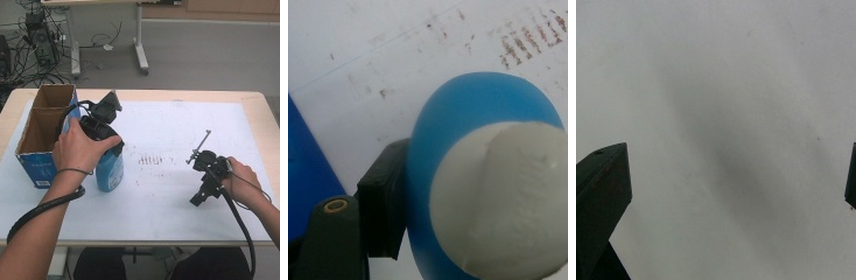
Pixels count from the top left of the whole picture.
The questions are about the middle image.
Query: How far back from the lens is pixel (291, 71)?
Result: 249 mm.
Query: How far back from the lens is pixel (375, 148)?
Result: 242 mm.
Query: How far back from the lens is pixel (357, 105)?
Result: 244 mm.
